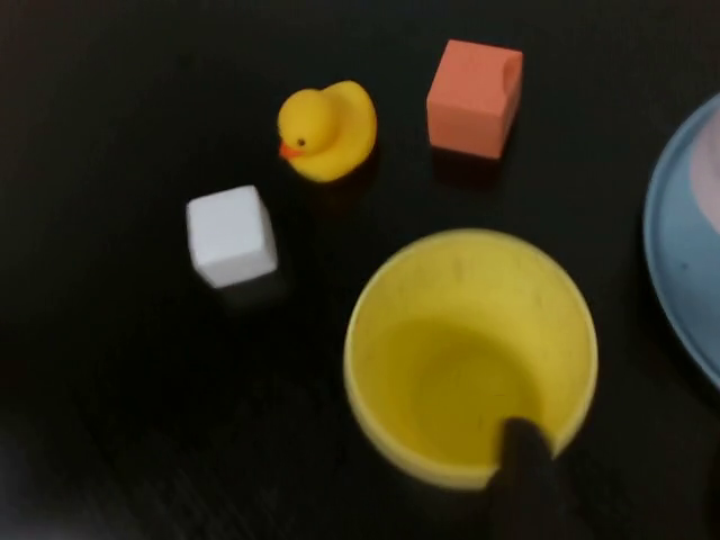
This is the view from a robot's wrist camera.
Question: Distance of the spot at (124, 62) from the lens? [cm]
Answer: I'd estimate 38.4 cm.

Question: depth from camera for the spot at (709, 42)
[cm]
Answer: Maybe 32.9 cm.

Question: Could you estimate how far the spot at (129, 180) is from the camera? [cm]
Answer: It's roughly 35.1 cm from the lens.

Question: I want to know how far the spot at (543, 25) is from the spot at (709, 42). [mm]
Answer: roughly 78 mm

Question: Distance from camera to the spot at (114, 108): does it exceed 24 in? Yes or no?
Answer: no

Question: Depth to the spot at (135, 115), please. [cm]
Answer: 36.5 cm from the camera.

